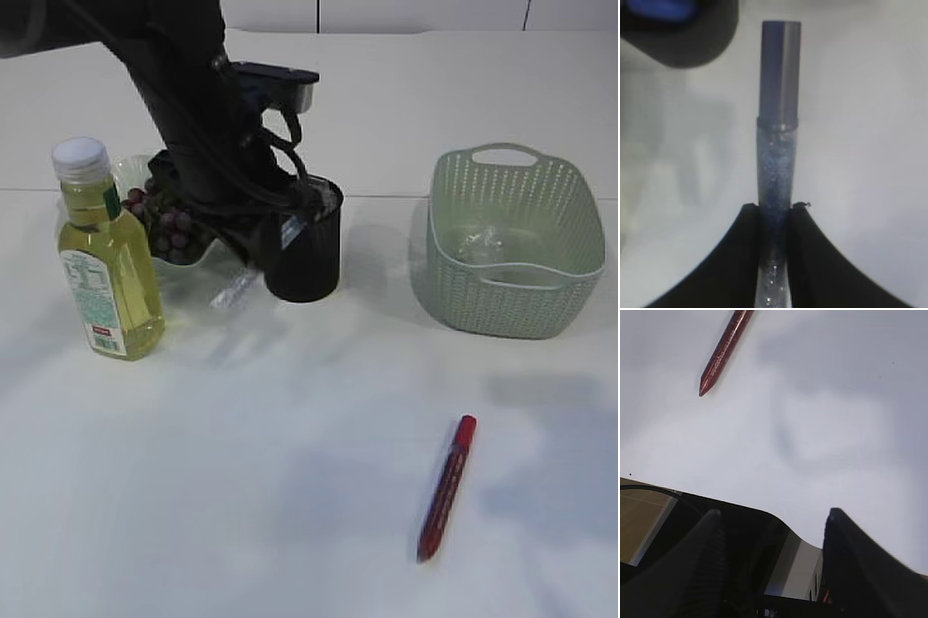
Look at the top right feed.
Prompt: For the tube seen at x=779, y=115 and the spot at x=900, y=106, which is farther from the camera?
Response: The spot at x=900, y=106.

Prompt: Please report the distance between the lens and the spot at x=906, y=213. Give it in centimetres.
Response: 26.3 centimetres.

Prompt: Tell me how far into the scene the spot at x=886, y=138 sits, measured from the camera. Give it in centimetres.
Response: 25.2 centimetres.

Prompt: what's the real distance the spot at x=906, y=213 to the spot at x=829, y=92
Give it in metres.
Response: 0.118 metres.

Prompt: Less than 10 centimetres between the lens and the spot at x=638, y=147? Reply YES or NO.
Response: NO.

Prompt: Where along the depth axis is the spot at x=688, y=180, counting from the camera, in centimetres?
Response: 23.5 centimetres.

